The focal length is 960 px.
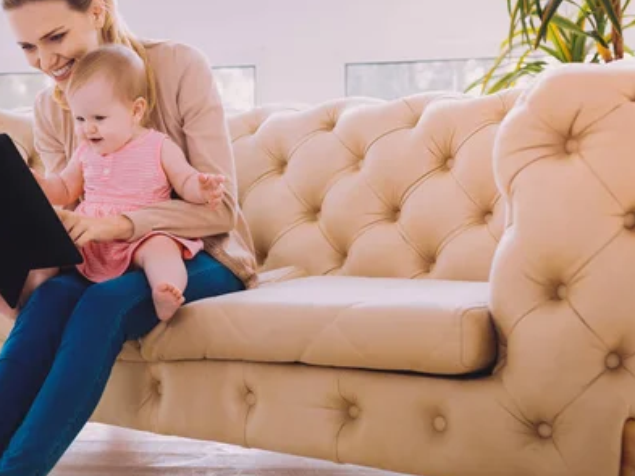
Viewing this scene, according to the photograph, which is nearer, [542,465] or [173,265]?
[542,465]

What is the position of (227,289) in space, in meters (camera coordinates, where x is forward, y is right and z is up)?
(1.76, -0.17, -0.10)

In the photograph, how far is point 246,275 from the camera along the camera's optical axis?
5.96 ft

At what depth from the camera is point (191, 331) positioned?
1624 millimetres

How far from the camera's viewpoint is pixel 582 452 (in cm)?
135

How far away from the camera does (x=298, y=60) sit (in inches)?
130

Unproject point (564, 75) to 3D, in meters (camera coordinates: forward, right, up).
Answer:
(1.38, 0.35, 0.23)

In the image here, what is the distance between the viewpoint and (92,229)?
1613 mm

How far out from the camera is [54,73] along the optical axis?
1.80 meters

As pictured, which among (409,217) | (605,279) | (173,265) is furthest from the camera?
(409,217)

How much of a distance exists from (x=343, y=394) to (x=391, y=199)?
63cm

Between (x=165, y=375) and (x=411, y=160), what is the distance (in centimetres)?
72

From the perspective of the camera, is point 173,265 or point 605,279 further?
point 173,265

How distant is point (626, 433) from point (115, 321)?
2.54ft

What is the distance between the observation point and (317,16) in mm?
3276

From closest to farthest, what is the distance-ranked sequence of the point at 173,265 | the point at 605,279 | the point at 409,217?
the point at 605,279
the point at 173,265
the point at 409,217

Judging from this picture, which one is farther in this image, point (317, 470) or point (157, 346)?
point (317, 470)

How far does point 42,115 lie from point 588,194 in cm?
113

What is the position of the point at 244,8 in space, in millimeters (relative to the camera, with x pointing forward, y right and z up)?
(3316, -252, 792)

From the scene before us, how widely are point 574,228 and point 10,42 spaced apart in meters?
2.61

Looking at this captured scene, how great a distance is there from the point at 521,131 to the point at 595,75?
126 millimetres

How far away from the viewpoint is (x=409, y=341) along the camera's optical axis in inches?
57.0

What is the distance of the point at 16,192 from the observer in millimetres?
1456
